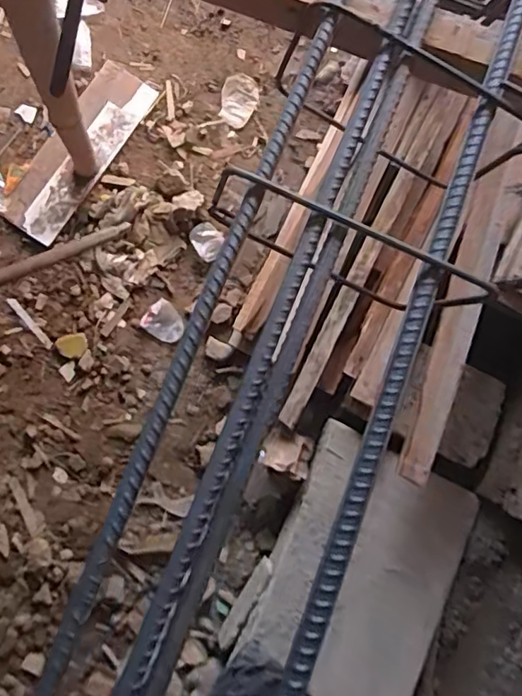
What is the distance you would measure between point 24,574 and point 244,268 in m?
0.913

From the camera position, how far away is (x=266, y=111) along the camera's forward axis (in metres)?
1.453

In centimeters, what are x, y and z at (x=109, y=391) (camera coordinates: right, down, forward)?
(-39.9, 8.6, 141.6)

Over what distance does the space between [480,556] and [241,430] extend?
73.6cm

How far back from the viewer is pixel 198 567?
1.334 metres

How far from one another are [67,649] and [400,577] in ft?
2.577

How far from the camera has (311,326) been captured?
3.634 ft

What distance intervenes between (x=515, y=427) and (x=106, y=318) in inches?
38.45

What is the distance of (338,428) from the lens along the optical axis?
146.5 centimetres

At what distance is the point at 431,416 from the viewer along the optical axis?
1367 millimetres

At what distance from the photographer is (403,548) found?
1.507 meters

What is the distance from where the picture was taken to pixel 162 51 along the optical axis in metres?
1.383

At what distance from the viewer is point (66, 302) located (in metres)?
1.367

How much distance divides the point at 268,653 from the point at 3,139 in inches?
53.90

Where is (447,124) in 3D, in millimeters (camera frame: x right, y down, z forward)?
(463, -599, 1424)

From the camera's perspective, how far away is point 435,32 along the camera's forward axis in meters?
0.447

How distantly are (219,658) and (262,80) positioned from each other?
57.38 inches

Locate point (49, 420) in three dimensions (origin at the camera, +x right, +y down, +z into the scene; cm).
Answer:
(-54.5, 15.9, 138.4)
